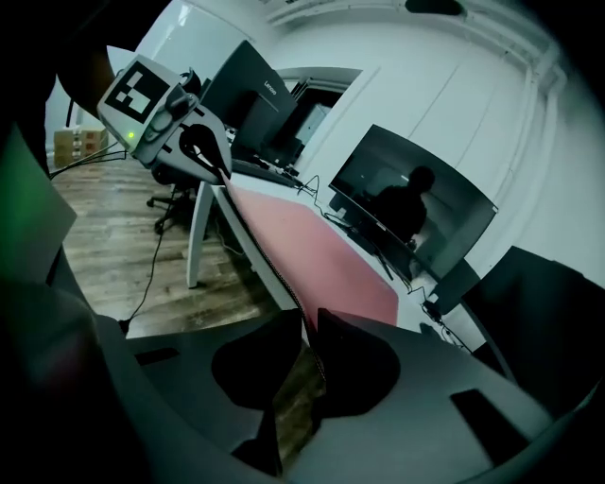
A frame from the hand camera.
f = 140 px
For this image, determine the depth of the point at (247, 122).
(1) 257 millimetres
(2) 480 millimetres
(2) 480 millimetres

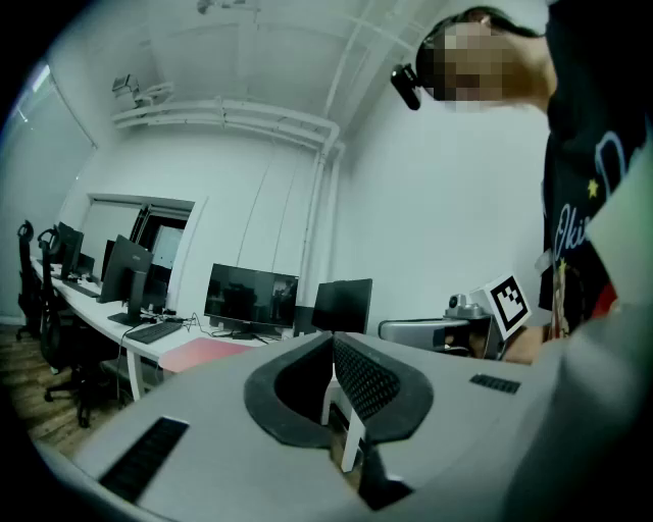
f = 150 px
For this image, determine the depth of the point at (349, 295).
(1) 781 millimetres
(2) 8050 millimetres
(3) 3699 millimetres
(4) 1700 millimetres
(1) 781 millimetres

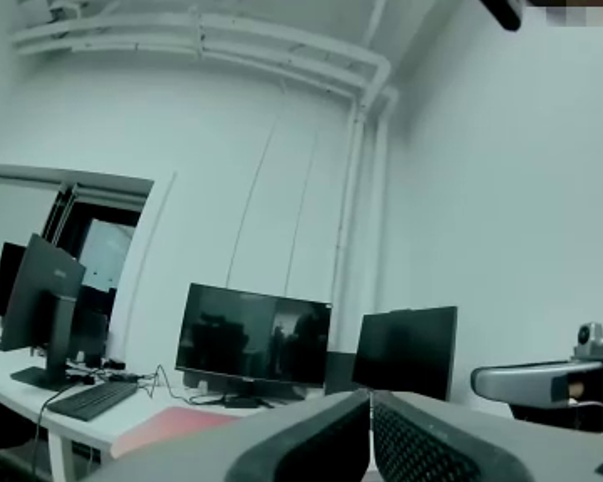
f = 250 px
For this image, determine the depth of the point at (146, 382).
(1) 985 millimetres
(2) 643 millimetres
(1) 985 millimetres

